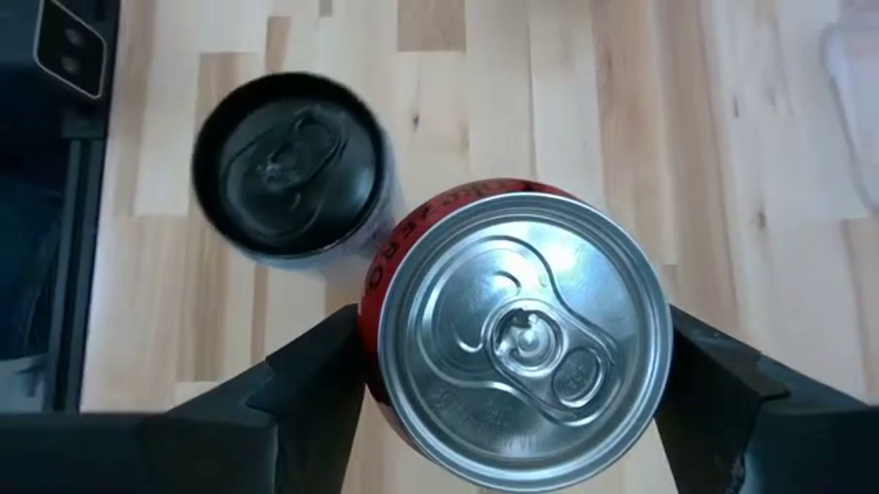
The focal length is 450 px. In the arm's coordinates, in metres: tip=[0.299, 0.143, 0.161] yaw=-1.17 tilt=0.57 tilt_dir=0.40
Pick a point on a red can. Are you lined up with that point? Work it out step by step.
Red can: at (515, 330)
Going straight down, the gripper lands at: (491, 325)
Gap right in the picture ≈ 0.002 m
Gap up in the picture ≈ -0.002 m
Picture right, in the arm's axes = (cos(yaw), sin(yaw)) = (cos(-1.17), sin(-1.17)) = (0.390, -0.921)
Picture up, in the arm's axes = (-sin(yaw), cos(yaw)) = (0.921, 0.390)
Move = gap right * picture right + gap up * picture up = 0.002 * (0.390, -0.921) + (-0.002) * (0.921, 0.390) = (-0.001, -0.003) m
New position = tip + move = (0.299, 0.143) + (-0.001, -0.003) = (0.298, 0.140) m
Distance to move = sqrt((-0.001)^2 + (-0.003)^2) = 0.003 m
Lined up (within 0.02 m)? 0.003 < 0.02, so yes
